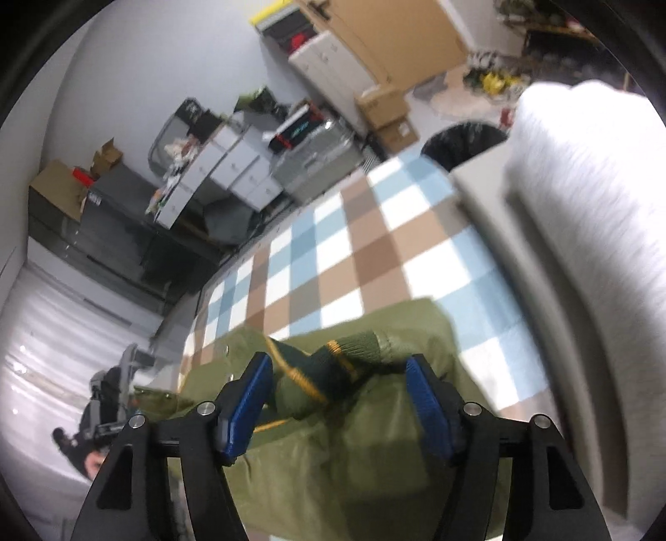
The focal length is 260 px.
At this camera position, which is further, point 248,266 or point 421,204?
point 248,266

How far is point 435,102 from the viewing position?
1.12 metres

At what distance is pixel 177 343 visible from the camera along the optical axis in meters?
1.90

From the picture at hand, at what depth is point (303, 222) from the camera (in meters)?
0.49

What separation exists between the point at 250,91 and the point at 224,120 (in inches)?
12.07

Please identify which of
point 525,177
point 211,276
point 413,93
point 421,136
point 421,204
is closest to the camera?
point 525,177

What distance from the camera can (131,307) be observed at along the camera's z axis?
2142mm

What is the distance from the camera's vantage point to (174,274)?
6.289ft

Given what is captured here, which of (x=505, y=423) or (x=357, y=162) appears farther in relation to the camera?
(x=357, y=162)

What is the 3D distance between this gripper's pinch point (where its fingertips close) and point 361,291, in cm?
18.7

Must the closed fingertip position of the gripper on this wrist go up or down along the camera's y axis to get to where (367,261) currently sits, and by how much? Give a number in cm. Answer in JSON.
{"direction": "up", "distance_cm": 6.8}

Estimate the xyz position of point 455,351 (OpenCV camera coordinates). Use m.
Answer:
(0.096, 0.055, 0.198)

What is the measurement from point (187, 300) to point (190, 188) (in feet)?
3.95

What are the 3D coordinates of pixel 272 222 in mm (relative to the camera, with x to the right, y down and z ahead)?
(-466, -423, 1645)

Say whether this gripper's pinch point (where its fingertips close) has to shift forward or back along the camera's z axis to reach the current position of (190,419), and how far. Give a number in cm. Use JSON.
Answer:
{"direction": "back", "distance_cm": 6.3}

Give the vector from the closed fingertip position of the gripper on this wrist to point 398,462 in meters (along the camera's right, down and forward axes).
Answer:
(0.042, 0.097, 0.029)

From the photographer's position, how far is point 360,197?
0.41m

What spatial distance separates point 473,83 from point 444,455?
157.3 cm

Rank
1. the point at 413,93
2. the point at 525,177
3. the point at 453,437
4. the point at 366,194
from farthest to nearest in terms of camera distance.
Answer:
the point at 413,93
the point at 366,194
the point at 525,177
the point at 453,437

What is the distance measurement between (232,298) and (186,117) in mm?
1334

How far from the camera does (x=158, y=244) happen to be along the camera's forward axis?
1625 mm

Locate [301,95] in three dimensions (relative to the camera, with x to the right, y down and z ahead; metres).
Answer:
(-0.265, -1.268, 1.356)

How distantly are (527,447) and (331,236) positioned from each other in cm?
39.1

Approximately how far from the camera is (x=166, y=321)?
2356 millimetres

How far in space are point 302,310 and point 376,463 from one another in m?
0.25

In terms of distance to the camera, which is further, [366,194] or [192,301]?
[192,301]

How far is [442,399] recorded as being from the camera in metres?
0.08
